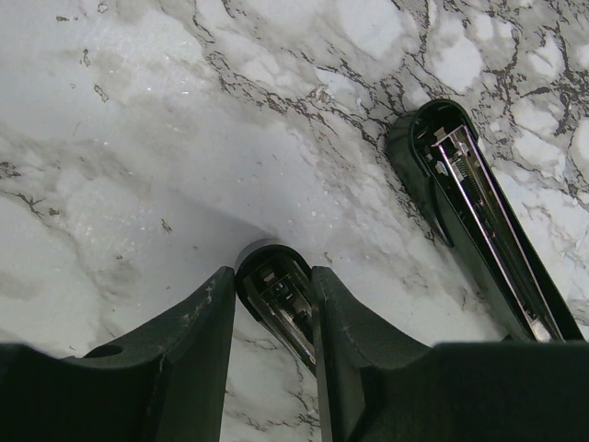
What's the distance to the spot at pixel (421, 176) from the camera position in cm? Return JSON. -> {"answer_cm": 15.3}
Which is nearer to the camera, would you say: the spot at pixel (571, 333) or the spot at pixel (188, 31)? Return JSON. -> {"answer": "spot at pixel (188, 31)"}
From where this photo was taken, how far away is the spot at pixel (431, 127) in cm? Return JSON. -> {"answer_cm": 14.5}
I'm trying to figure out if the spot at pixel (462, 285) or the spot at pixel (378, 409) is closer to the camera. Which? Return JSON. -> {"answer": "spot at pixel (378, 409)"}
The spot at pixel (495, 28) is less than 23 cm from camera, true? Return JSON. -> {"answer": true}
What's the distance between the spot at pixel (188, 31) and the spot at pixel (571, 333) in cm? Return JSON. -> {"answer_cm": 21.1}
